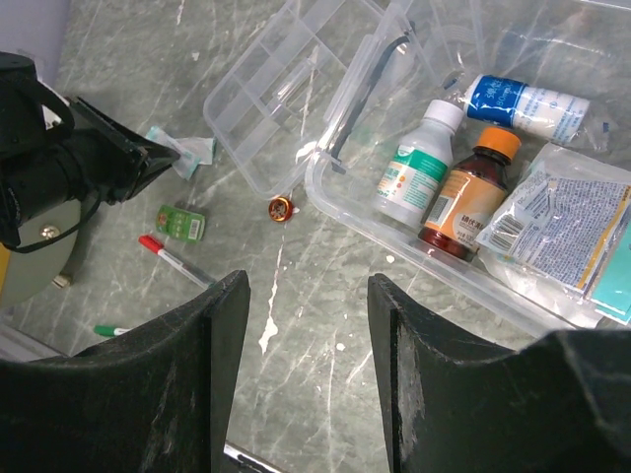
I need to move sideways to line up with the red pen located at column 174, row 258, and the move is 175 mm left.
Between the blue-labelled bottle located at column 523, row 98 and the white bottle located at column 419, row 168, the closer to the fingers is the white bottle.
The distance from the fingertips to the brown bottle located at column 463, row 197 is 173 mm.
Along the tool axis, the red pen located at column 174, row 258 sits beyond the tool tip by 188 mm.
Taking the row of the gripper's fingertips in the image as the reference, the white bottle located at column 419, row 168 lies above it.
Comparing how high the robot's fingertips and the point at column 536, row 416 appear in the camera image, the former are higher.
